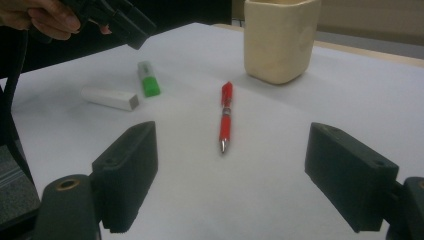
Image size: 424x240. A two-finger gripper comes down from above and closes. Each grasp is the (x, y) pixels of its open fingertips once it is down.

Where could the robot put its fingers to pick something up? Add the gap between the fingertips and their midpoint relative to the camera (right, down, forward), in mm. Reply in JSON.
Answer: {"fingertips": [[214, 114], [238, 114]], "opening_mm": 31, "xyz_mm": [19, -6, 276]}

